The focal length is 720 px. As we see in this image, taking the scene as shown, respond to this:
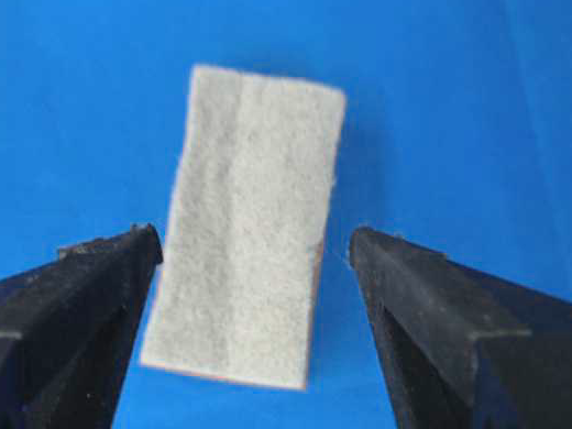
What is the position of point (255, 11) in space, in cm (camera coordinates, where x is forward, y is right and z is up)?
(29.0, -1.2, 8.2)

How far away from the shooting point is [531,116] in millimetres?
291

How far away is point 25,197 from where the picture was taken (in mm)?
272

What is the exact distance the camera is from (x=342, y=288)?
27.5 centimetres

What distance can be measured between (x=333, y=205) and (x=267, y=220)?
0.041 m

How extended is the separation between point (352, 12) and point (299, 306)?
127mm

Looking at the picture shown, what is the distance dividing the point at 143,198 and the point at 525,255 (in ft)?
0.490

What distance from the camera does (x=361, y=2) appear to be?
0.294m

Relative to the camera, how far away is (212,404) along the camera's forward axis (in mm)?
265

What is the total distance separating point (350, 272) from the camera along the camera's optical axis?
0.904ft

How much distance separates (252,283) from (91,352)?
0.118m

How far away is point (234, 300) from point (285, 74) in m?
0.098

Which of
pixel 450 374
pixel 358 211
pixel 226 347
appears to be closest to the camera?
pixel 450 374

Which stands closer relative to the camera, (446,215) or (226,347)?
(226,347)

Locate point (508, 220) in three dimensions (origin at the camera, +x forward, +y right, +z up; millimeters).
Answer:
(283, 87, -2)

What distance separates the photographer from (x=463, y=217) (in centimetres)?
28.2

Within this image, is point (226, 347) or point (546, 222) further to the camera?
point (546, 222)

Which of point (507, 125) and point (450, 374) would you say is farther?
point (507, 125)

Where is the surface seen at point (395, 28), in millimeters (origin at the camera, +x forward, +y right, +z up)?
(293, 45, 76)

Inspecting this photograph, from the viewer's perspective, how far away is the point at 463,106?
29.0cm

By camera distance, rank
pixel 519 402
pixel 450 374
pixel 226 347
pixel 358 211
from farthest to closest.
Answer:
1. pixel 358 211
2. pixel 226 347
3. pixel 450 374
4. pixel 519 402

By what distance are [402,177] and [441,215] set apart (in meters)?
0.021

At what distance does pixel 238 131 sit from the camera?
0.255 metres
